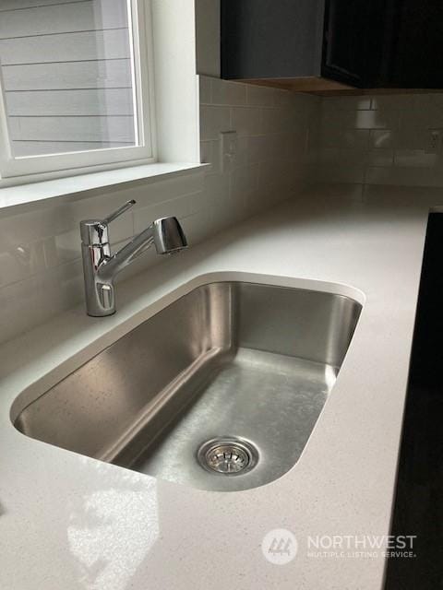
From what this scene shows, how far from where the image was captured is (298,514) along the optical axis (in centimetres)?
47

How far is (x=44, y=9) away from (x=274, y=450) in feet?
3.56

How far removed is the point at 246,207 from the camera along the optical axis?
1.77 meters

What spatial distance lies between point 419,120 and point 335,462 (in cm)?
227

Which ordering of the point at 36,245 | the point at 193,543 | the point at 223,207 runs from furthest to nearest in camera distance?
1. the point at 223,207
2. the point at 36,245
3. the point at 193,543

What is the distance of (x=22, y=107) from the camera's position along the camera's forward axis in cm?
107

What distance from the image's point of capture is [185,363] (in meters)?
1.12

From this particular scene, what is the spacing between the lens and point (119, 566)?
0.41m

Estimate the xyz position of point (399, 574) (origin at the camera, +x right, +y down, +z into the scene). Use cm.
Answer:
(48, 76, 137)

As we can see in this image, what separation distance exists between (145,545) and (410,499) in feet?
4.79

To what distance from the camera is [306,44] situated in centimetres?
134

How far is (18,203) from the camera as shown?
800 millimetres

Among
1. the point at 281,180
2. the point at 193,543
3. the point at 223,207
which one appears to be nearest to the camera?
the point at 193,543

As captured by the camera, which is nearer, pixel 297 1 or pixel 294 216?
pixel 297 1

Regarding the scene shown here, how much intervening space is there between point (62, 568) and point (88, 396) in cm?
42

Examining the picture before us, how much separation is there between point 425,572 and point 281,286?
3.04 ft

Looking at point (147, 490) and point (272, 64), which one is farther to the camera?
point (272, 64)

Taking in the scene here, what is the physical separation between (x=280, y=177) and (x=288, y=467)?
1.47 metres

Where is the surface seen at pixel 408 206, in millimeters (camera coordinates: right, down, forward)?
(749, -357, 2010)

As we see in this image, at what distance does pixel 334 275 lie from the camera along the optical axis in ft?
3.80

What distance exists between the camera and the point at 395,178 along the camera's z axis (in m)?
2.53

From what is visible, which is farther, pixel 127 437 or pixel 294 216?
pixel 294 216

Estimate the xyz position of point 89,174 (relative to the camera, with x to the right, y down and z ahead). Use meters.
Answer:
(-0.31, -0.28, 1.17)
